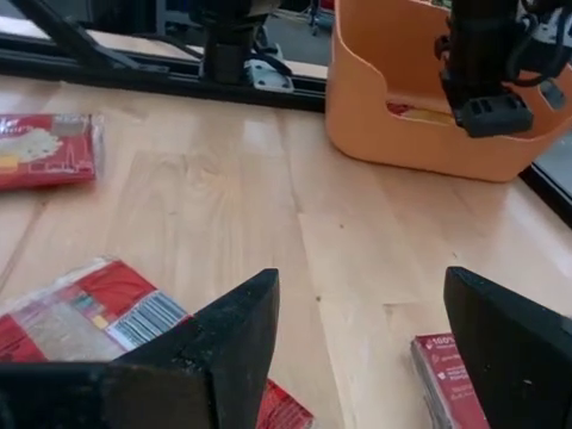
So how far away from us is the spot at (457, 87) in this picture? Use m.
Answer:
0.348m
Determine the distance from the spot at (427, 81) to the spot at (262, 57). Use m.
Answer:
0.213m
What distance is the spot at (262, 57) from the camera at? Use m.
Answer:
0.453m
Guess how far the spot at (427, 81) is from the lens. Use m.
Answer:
0.486m
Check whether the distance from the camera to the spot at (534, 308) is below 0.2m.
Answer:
Yes
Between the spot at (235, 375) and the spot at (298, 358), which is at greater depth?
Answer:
The spot at (298, 358)
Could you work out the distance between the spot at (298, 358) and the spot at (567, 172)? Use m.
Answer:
2.971m
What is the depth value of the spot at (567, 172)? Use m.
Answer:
2.457m
